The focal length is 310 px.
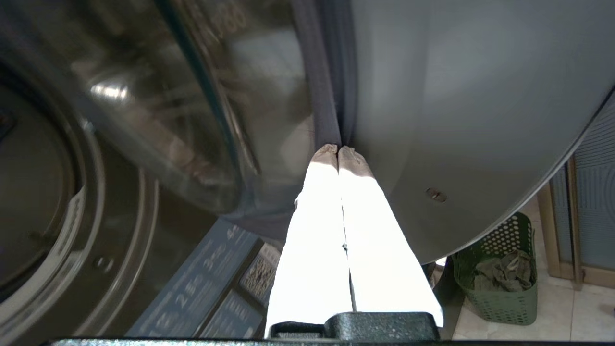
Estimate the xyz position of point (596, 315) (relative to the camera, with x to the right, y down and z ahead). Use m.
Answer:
(1.072, 0.514, 1.162)

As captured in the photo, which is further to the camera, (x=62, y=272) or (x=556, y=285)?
(x=556, y=285)

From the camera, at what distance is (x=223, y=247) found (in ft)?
1.843

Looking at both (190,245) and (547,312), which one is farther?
(547,312)

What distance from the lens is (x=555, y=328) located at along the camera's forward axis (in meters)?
1.207

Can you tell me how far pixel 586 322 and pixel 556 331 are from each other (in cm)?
10.5

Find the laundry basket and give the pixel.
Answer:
(500, 289)

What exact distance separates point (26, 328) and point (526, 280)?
1.540 m

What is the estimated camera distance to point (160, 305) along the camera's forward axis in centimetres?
46.9

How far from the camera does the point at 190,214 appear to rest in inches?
20.45

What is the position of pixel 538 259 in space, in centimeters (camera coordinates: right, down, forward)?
(101.7, 36.2, 137.8)

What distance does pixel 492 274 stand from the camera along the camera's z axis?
1.389 metres

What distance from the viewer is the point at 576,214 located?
1.044 metres

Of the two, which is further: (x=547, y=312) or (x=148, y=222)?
(x=547, y=312)

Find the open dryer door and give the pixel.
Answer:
(457, 119)

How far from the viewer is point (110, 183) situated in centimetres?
44.7

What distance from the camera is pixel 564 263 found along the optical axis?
1220mm

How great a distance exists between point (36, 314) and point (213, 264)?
233mm

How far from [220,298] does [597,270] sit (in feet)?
4.559
